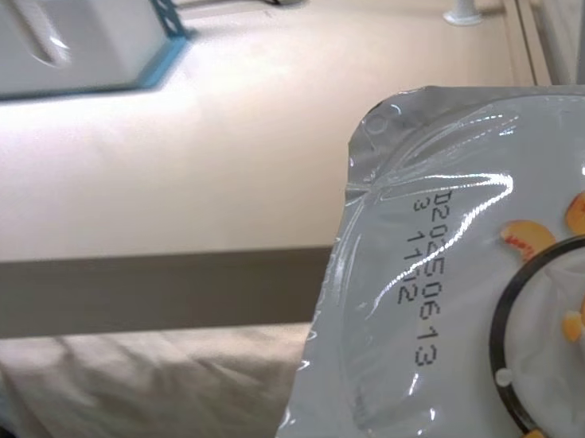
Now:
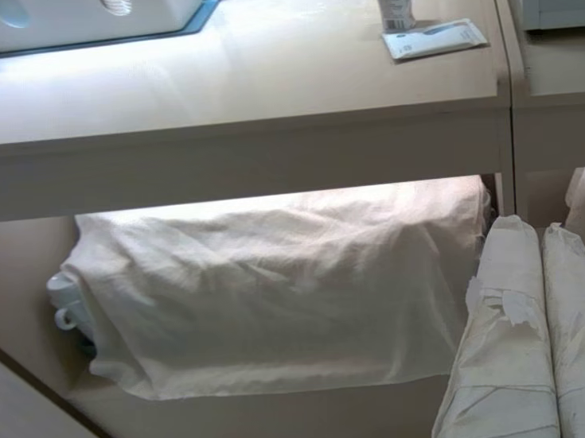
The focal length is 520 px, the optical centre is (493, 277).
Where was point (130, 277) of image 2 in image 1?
[67, 371]
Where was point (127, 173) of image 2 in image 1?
[34, 303]
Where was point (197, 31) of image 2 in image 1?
[160, 87]
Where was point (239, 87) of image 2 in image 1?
[195, 186]
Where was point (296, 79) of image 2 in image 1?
[273, 179]
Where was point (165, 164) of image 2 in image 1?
[87, 295]
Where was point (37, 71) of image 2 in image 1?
out of view
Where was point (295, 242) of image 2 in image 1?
[271, 337]
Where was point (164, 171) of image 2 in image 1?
[86, 302]
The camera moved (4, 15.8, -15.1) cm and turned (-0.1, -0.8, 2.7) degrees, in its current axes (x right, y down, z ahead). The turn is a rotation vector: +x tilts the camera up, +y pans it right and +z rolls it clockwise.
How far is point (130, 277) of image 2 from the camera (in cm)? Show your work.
Match in image 1: (67, 371)
Lens distortion: small
Without the rotation = (67, 371) rotated by (0.1, 0.8, -2.7) degrees = (84, 389)
Parallax in y = 389 - 277 = 112 px
Pixels from centre = 389 - 277 = 112 px
Depth = (focal length × move down - pixels from centre × move ahead) / parallax = (520 × 15.8 - 112 × (-15.1)) / 112 = (8216 - (-1691.2)) / 112 = 9907.2 / 112 = 88.5 cm
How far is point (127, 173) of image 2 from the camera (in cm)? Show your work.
Match in image 1: (34, 303)
Lens distortion: small
Without the rotation = (34, 303) rotated by (0.1, 0.8, -2.7) degrees = (48, 323)
Parallax in y = 323 - 173 = 150 px
Pixels from centre = 323 - 277 = 46 px
Depth = (focal length × move down - pixels from centre × move ahead) / parallax = (520 × 15.8 - 46 × (-15.1)) / 150 = (8216 - (-694.6)) / 150 = 8910.6 / 150 = 59.4 cm
